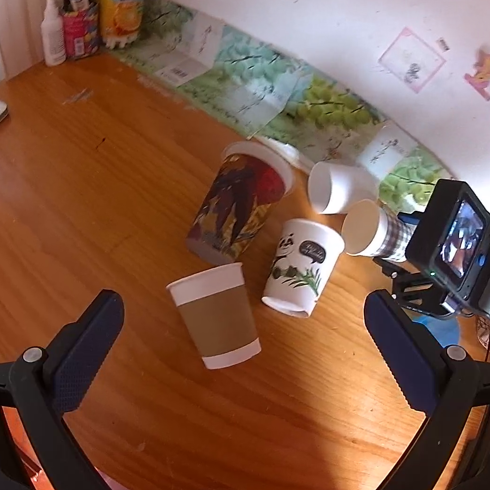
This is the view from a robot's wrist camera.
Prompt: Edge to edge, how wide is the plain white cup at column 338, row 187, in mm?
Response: 64 millimetres.

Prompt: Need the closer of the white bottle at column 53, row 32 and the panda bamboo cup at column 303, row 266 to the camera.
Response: The panda bamboo cup.

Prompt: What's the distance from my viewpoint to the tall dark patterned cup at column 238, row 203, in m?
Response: 0.271 metres.

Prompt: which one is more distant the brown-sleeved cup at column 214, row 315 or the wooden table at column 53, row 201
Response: The wooden table.

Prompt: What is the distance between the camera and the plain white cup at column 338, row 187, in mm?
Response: 341 millimetres.

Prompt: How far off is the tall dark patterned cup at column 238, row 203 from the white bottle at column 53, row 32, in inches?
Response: 17.4 inches.

